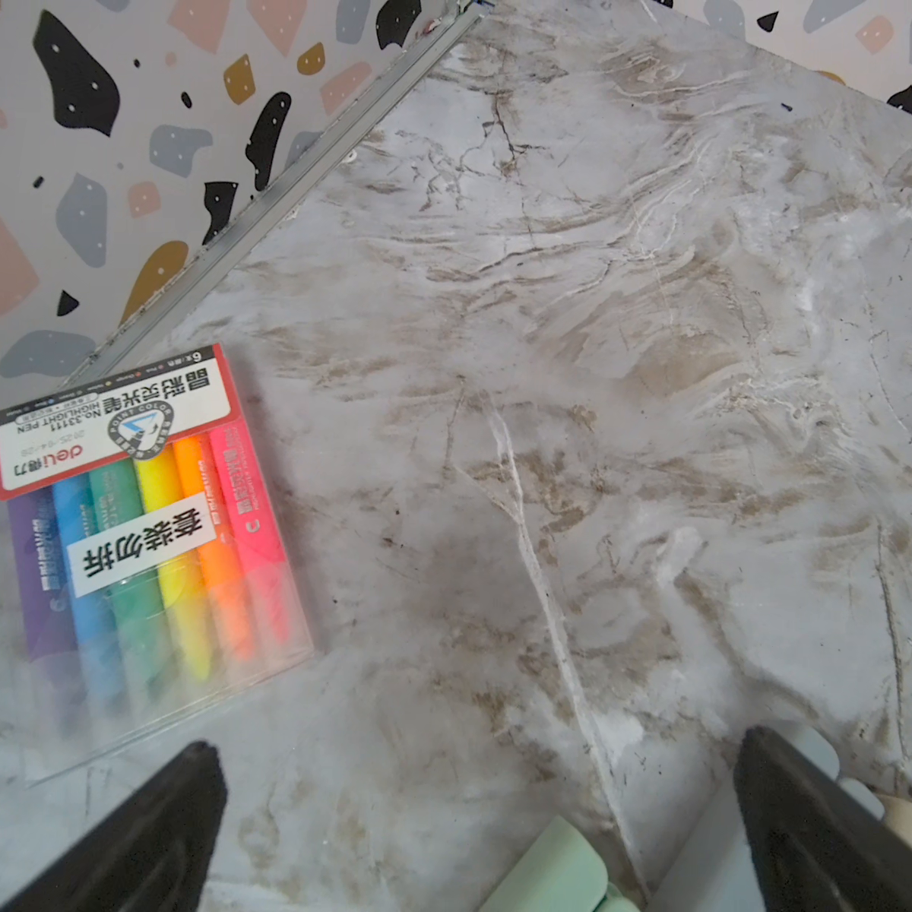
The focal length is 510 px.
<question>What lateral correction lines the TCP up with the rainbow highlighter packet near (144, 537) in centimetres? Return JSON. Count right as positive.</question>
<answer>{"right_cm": -12.3}</answer>
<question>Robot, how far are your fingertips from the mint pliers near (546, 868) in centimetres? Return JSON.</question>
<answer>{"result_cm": 8.8}</answer>
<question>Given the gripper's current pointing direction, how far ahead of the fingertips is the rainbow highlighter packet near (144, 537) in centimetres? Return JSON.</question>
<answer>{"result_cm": 10.1}</answer>
